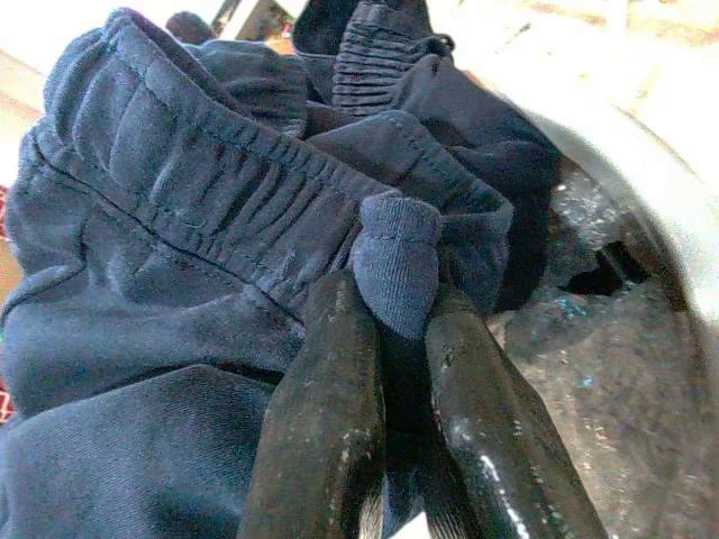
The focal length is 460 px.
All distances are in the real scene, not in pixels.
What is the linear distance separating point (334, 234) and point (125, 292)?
5.9cm

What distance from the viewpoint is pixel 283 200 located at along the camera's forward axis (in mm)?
113

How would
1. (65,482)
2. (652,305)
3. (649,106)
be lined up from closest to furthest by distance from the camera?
1. (65,482)
2. (652,305)
3. (649,106)

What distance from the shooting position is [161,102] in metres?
0.11

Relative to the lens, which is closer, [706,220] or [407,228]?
[407,228]

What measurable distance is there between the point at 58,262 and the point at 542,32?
121.7 centimetres

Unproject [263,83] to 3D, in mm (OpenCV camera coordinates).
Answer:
(-33, -62, 147)

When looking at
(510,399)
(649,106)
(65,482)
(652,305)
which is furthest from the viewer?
(649,106)

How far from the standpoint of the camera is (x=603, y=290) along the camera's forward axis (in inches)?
6.45

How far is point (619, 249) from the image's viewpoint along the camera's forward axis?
0.16 m

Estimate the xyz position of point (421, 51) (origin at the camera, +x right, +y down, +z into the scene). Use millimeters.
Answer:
(26, -95, 193)

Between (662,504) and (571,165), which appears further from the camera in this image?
(571,165)

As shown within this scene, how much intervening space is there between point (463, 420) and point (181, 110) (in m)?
0.10

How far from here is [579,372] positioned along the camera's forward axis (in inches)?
5.80

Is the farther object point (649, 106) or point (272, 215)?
point (649, 106)

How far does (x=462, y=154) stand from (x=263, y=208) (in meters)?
0.08

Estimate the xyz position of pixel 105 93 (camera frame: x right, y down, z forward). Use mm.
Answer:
(-65, -45, 112)

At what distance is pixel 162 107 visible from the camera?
109 mm

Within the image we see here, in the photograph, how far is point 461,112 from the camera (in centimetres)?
17.2

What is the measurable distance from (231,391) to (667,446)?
11.5cm

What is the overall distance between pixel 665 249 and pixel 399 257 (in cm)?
8.4

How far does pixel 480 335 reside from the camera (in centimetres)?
6.9

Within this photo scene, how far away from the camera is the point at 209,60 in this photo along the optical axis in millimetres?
142
